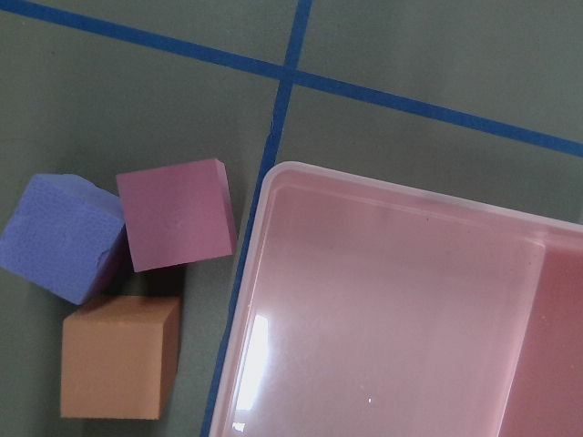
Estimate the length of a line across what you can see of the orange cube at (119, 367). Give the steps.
Physical size ≈ 7.9 cm
Edge pixels: (118, 418), (122, 296)
Size in pixels = √((122 − 118)² + (418 − 296)²) = 122 px
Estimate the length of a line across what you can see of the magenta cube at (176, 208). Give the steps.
Physical size ≈ 5.7 cm
Edge pixels: (169, 166), (186, 262)
Size in pixels = √((186 − 169)² + (262 − 166)²) = 97 px
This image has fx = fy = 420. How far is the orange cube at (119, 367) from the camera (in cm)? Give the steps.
Distance from the camera = focal length × physical size ÷ size in pixels = 420 × 7.9 ÷ 122 = 27.2 cm
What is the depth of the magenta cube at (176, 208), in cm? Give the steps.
Distance from the camera = focal length × physical size ÷ size in pixels = 420 × 5.7 ÷ 97 = 24.7 cm
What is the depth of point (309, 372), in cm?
32.2
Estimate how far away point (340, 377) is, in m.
0.324
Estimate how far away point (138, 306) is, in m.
0.283
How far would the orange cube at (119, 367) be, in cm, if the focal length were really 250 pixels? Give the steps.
Distance from the camera = focal length × physical size ÷ size in pixels = 250 × 7.9 ÷ 122 = 16.2 cm
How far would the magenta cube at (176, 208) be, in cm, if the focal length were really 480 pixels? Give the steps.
Distance from the camera = focal length × physical size ÷ size in pixels = 480 × 5.7 ÷ 97 = 28.2 cm
